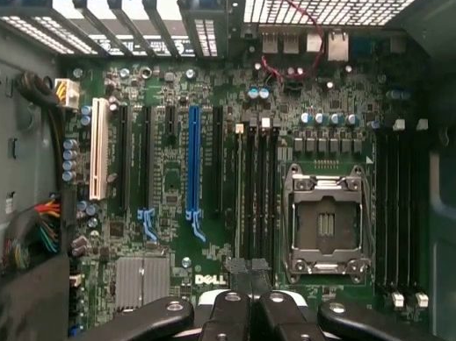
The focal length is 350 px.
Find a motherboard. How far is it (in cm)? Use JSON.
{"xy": [210, 164], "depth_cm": 30.6}
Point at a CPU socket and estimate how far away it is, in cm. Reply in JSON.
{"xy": [322, 206], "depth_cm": 30.2}
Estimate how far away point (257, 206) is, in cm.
30.3
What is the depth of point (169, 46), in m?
0.277
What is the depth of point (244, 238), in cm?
30.1
